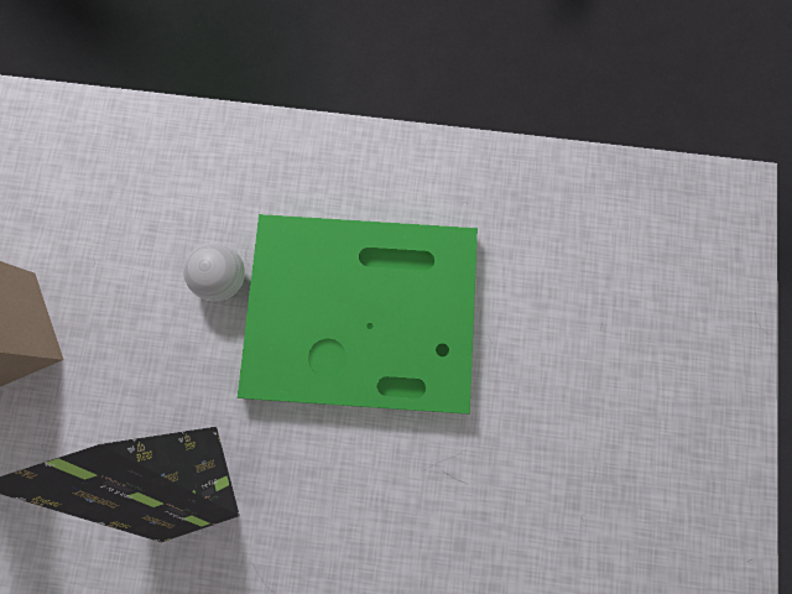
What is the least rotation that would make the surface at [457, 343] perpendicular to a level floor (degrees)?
Around 90 degrees.
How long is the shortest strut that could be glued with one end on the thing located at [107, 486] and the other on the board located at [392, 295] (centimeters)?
Around 2.7 cm.
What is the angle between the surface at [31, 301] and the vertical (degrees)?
Around 0 degrees.
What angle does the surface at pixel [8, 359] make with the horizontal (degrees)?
Around 89 degrees.
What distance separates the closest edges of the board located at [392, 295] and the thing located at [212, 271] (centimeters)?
Around 0.5 cm.
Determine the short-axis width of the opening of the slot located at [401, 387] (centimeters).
Around 1.3 cm.
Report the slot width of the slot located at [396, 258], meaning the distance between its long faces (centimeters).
Around 1.4 cm.
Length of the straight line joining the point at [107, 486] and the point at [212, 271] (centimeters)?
Around 14.9 cm.
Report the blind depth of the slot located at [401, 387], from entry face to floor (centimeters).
Around 0.9 cm.
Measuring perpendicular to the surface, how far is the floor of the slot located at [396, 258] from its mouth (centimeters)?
Around 1.0 cm.
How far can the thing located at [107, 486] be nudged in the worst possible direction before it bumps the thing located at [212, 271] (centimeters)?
Around 8.7 cm.
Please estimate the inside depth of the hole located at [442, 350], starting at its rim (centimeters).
Around 1.0 cm.
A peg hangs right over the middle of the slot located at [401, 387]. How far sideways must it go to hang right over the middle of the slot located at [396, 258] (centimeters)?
Around 9.2 cm.
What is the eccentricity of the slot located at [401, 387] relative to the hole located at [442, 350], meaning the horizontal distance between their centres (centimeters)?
Around 3.9 cm.
